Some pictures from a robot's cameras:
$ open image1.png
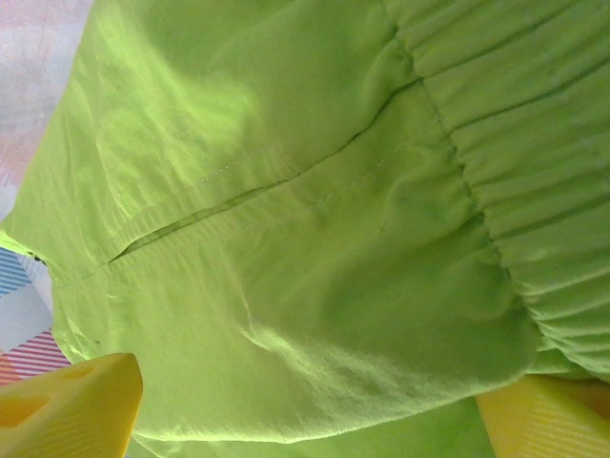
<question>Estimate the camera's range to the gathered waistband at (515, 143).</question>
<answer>0.063 m.</answer>
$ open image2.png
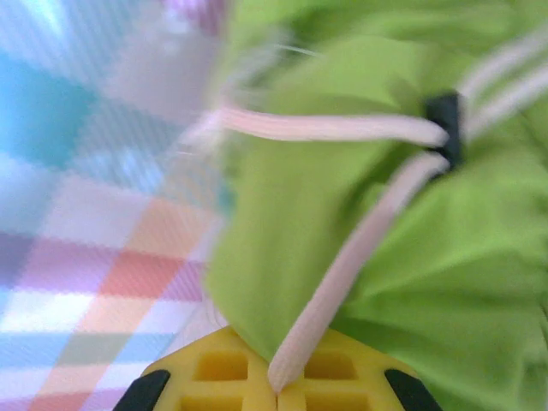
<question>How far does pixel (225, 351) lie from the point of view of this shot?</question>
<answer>0.071 m.</answer>
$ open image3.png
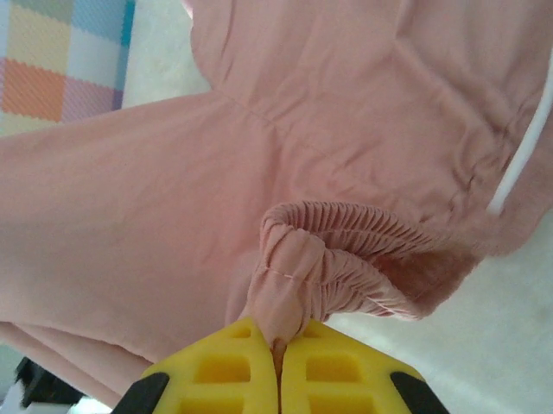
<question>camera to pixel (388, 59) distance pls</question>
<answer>0.238 m.</answer>
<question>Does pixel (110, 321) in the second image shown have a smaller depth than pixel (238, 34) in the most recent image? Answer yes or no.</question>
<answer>No.</answer>
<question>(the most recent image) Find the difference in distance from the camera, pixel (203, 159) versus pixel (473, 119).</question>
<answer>0.118 m.</answer>
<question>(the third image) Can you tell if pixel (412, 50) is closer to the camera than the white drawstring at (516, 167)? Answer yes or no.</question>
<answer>No.</answer>
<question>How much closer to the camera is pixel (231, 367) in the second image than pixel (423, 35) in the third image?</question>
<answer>0.151 m.</answer>
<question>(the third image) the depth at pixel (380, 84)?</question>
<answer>0.245 m.</answer>
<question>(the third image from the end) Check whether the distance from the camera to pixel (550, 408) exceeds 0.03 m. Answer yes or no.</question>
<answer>Yes.</answer>
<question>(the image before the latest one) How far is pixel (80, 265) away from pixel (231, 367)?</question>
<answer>0.392 m.</answer>
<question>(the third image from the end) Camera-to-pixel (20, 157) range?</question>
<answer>0.339 m.</answer>
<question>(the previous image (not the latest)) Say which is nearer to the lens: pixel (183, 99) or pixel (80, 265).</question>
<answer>Pixel (183, 99).</answer>
